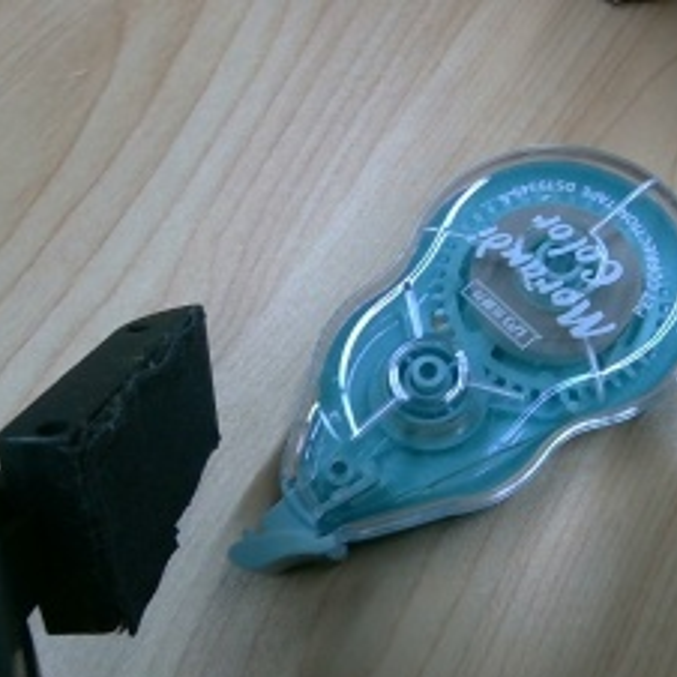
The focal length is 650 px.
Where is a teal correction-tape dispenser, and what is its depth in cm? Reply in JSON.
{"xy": [528, 337], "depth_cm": 10.5}
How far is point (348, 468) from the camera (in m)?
0.10
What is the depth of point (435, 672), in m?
0.10
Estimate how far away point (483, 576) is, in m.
0.10
